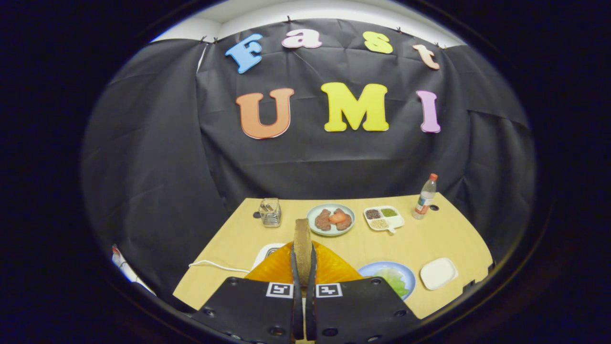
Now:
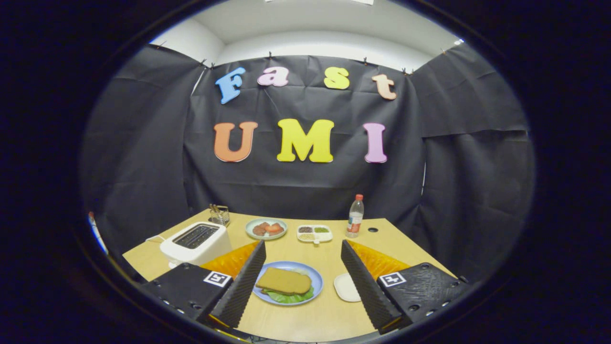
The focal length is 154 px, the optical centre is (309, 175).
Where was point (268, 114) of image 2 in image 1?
[306, 78]
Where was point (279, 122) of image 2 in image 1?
[323, 86]
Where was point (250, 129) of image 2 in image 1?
[285, 96]
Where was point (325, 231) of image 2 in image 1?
[394, 214]
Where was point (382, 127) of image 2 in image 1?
[433, 95]
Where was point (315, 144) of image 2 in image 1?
[369, 110]
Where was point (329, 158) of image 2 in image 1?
[385, 126]
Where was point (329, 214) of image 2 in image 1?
[386, 189]
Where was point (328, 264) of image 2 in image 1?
[410, 255]
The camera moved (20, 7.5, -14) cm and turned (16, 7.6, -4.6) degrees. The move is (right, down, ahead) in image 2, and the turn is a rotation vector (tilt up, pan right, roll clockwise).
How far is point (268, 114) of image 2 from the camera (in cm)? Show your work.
In image 1: (306, 78)
Lens distortion: too large to triangulate
Depth by eye ≈ 91.9 cm
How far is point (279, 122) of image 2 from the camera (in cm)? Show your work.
In image 1: (323, 86)
Lens distortion: too large to triangulate
Depth by eye ≈ 93.1 cm
